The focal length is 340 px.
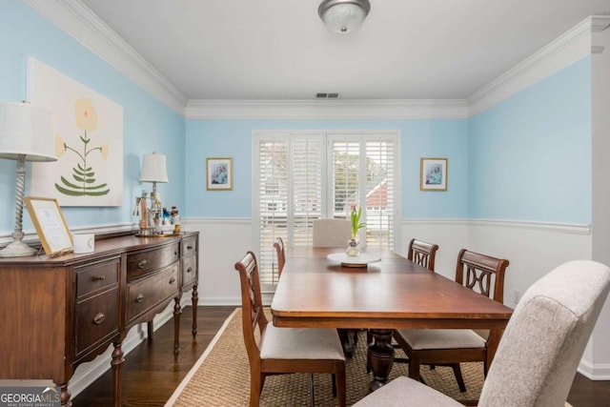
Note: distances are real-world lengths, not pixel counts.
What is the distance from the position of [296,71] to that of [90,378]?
2963 mm

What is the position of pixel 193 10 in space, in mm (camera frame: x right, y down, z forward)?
(-727, -1260, 2203)

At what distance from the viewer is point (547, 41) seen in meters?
2.65

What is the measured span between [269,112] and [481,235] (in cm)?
289

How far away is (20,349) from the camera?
133cm

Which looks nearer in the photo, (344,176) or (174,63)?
(174,63)

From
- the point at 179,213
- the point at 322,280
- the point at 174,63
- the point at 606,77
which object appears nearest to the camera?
the point at 322,280

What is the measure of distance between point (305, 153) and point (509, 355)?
3605 mm

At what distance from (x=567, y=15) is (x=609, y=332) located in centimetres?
223

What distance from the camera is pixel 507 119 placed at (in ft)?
11.0

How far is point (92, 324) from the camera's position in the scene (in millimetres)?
1523

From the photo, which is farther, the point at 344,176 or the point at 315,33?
the point at 344,176

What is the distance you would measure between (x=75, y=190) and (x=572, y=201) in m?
3.52

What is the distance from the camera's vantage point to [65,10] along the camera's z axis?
2.08m

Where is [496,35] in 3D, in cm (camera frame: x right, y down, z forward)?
(145, -127, 255)

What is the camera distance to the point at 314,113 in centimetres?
414

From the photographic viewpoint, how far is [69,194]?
6.93ft

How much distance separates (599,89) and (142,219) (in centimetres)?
350

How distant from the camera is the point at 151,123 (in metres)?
3.27

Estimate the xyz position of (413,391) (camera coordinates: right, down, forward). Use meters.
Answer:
(0.38, 0.67, 1.19)

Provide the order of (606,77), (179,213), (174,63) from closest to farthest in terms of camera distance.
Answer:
(606,77) < (174,63) < (179,213)

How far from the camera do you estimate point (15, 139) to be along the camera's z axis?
1.41m

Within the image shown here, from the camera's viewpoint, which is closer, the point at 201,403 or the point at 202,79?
the point at 201,403
